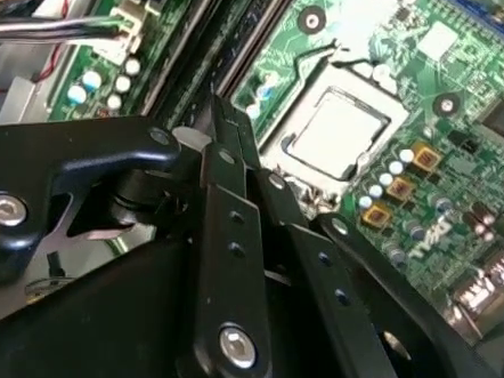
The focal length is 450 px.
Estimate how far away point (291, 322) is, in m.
0.08
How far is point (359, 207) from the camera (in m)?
0.23
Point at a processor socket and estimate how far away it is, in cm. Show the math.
Position in the image: (341, 121)
Edge pixels: (300, 179), (369, 83)
Apparent size = √((369 - 300)² + (179 - 83)²) = 118 px
Real size ≈ 5.4 cm
Depth = focal length × real size / apparent size = 450 × 5.4 / 118 = 20.6 cm
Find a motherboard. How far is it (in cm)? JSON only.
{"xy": [374, 24], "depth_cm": 18.8}
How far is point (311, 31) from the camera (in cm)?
19.0
